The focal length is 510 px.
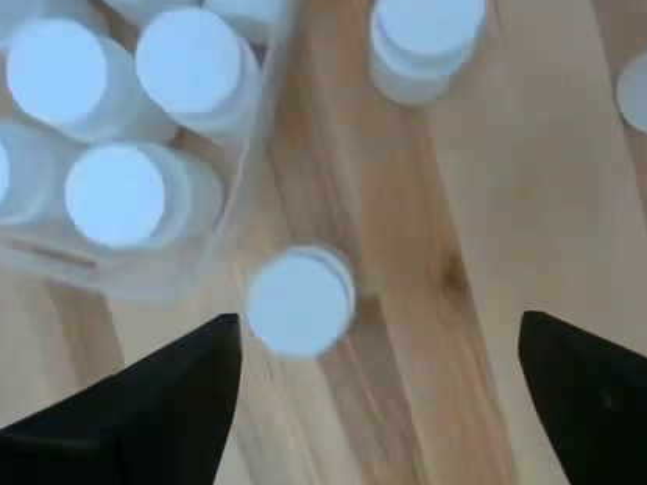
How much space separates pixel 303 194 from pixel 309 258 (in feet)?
0.243

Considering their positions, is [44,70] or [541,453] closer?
[44,70]

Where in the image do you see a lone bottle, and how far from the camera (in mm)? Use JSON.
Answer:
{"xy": [301, 297], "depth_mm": 176}

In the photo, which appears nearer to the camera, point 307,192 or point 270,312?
point 270,312

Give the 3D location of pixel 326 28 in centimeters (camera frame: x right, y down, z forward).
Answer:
(0.2, -10.1, 23.9)

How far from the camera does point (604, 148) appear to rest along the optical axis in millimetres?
232

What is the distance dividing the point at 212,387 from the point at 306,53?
7.55 inches

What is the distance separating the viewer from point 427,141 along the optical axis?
0.238 metres

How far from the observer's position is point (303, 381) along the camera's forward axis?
0.249 meters

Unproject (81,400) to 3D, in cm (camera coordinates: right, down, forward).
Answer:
(-3.2, 2.1, 6.7)

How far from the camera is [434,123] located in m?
0.238

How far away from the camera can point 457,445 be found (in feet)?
0.804

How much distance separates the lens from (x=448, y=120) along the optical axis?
9.33 inches

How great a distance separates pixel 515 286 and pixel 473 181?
0.054 m

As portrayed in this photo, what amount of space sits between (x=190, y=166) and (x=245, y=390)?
11.6 cm

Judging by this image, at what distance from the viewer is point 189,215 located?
0.195m

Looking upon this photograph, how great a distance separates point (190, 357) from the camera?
0.266 ft

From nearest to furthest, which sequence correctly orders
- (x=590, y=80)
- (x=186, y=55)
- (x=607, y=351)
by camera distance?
(x=607, y=351) < (x=186, y=55) < (x=590, y=80)
